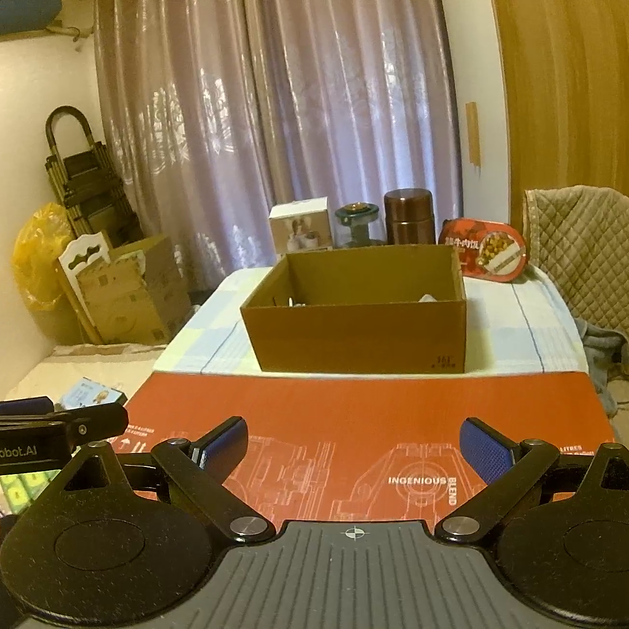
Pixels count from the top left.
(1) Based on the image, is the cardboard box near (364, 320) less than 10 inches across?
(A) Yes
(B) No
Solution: (B) No
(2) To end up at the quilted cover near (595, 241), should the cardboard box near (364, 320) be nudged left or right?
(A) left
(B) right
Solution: (B) right
